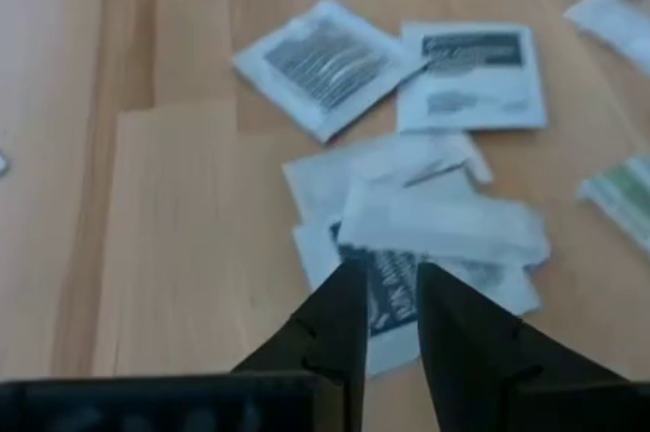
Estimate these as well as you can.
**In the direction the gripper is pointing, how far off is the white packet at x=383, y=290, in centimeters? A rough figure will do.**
2 cm

